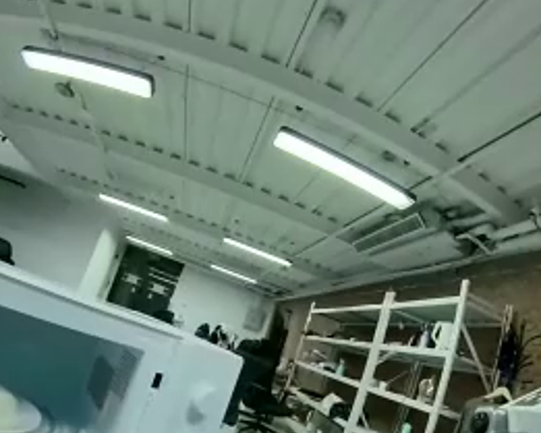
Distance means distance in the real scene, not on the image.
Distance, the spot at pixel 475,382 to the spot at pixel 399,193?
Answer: Looks like 1759 mm.
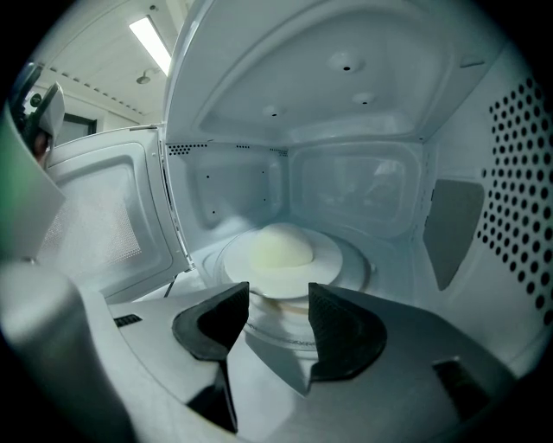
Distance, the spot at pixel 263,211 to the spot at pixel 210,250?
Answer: Looks like 144 mm.
